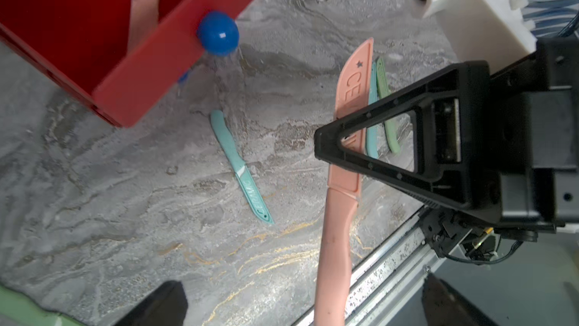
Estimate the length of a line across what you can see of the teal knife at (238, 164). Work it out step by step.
True size ~ 16.2 cm
Endpoints: (213, 111), (264, 221)
Size in the image = sqrt((264 - 213)**2 + (221 - 111)**2) = 121 px
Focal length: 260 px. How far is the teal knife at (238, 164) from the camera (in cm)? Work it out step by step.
Distance from the camera = focal length * true size / size in the image = 260 * 16.2 / 121 = 34.8 cm
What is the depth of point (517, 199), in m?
0.117
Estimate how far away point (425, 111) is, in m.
0.152
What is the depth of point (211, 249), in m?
0.334
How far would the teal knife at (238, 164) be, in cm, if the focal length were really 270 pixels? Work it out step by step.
Distance from the camera = focal length * true size / size in the image = 270 * 16.2 / 121 = 36.1 cm
